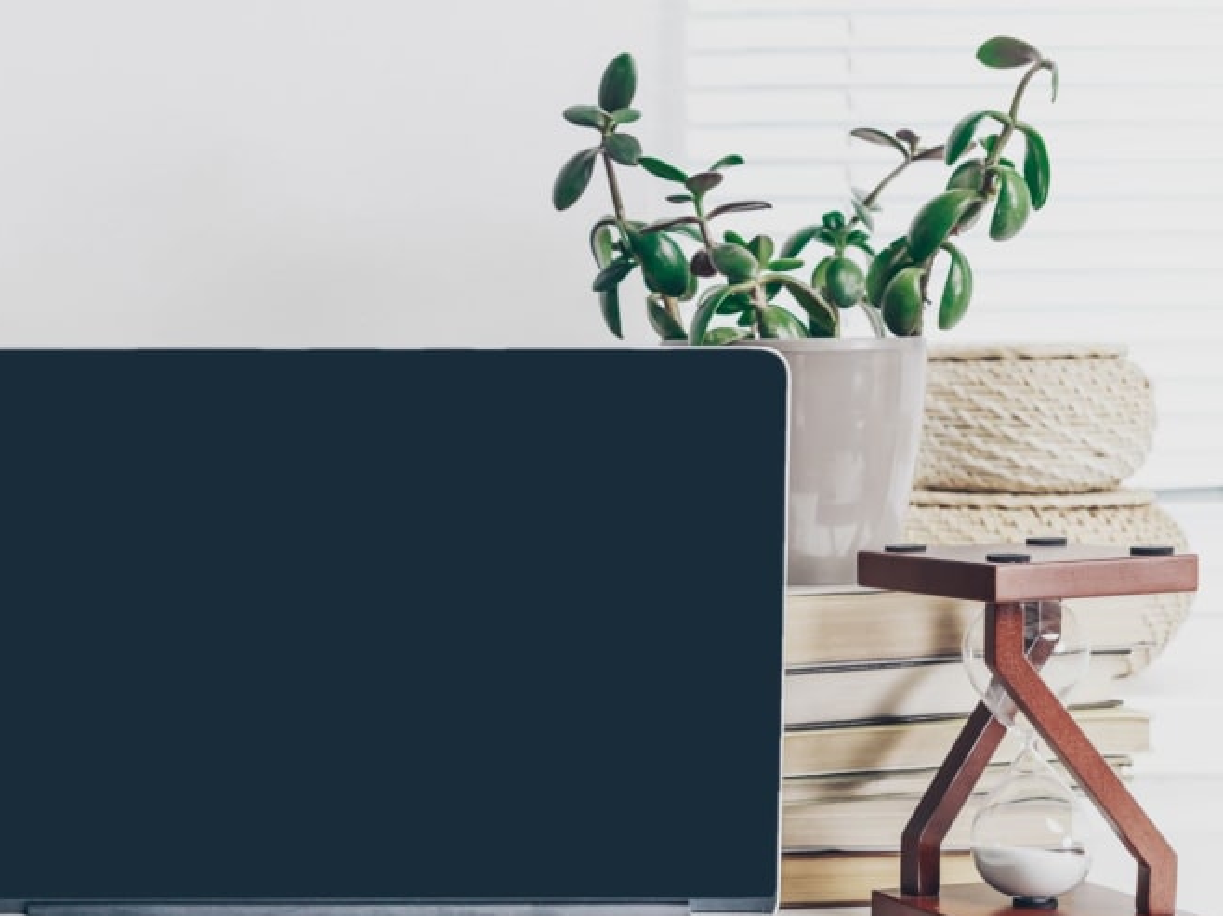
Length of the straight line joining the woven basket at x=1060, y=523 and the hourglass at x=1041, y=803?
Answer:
0.296 m.
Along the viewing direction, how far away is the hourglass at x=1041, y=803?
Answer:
1.132 m.
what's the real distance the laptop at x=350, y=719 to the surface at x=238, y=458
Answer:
0.119 m.
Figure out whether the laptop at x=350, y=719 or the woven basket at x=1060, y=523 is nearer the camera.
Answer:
The laptop.
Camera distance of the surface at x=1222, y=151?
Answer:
1.500 m.
